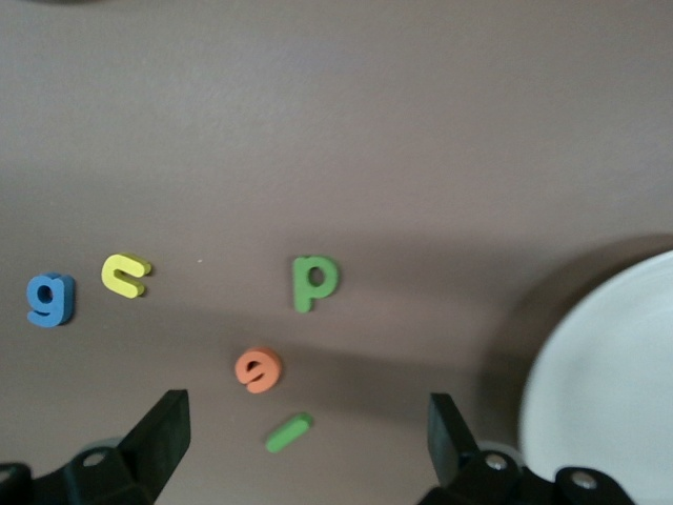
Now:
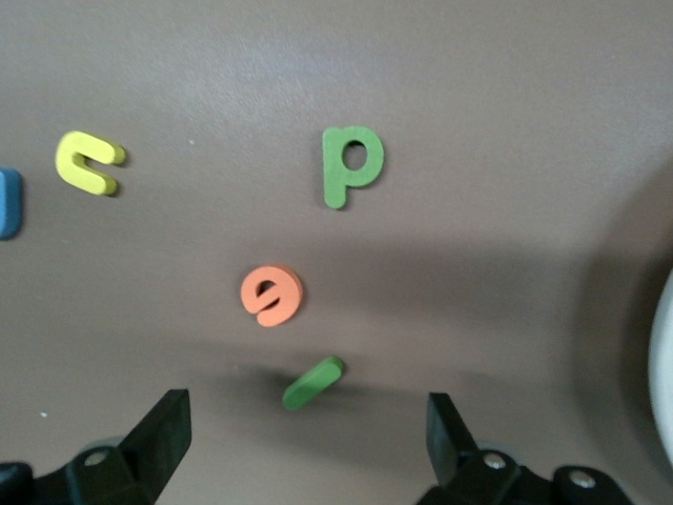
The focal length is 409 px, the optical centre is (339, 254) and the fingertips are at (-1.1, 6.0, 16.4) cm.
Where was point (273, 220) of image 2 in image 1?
[259, 318]
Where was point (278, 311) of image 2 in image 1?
[262, 382]
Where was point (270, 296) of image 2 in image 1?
[257, 371]
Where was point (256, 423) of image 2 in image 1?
[246, 461]
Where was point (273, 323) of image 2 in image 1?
[259, 391]
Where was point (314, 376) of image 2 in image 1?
[289, 427]
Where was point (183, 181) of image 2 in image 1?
[193, 288]
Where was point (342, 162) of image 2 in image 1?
[307, 281]
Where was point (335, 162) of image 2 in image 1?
[303, 281]
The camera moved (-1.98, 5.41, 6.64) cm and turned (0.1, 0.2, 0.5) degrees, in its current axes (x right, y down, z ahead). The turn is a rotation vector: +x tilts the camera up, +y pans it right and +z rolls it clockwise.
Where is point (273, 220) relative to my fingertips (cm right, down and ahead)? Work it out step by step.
Match in image 1: (259, 318)
Lens distortion: small
Without the rotation = (259, 318) rotated by (-0.1, -0.2, -0.5) degrees = (258, 319)
Shift in y = 319 - 220 = 99 px
Pixels from centre = 319 - 254 = 65 px
Depth = (focal length * move down - pixels from centre * move ahead) / shift = (409 * 5.41 - 65 * 6.64) / 99 = (2212.69 - 431.6) / 99 = 1781.09 / 99 = 18.0 cm
Right of the camera = (x - centre x) * depth / focal length = (273 - 339) * 18.0 / 409 = -2.9 cm
Down from the camera = (y - centre y) * depth / focal length = (220 - 254) * 18.0 / 409 = -1.5 cm
From the fingertips = (right, down, depth) - fingertips = (-2.9, -1.5, 18.0) - (-1.1, 6.0, 16.4) = (-1.8, -7.5, 1.6) cm
Would the fingertips close on that exact spot? no
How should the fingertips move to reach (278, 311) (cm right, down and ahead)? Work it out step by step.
Match in image 1: (262, 382)
Lens distortion: small
Without the rotation = (262, 382) rotated by (-0.1, -0.2, -0.5) degrees = (262, 384)
Shift in y = 384 - 311 = 73 px
Pixels from centre = 384 - 254 = 130 px
Depth = (focal length * move down - pixels from centre * move ahead) / shift = (409 * 5.41 - 130 * 6.64) / 73 = (2212.69 - 863.2) / 73 = 1349.49 / 73 = 18.5 cm
Right of the camera = (x - centre x) * depth / focal length = (278 - 339) * 18.5 / 409 = -2.8 cm
Down from the camera = (y - centre y) * depth / focal length = (311 - 254) * 18.5 / 409 = 2.6 cm
From the fingertips = (right, down, depth) - fingertips = (-2.8, 2.6, 18.5) - (-1.1, 6.0, 16.4) = (-1.7, -3.4, 2.1) cm
Would the fingertips close on that exact spot? no
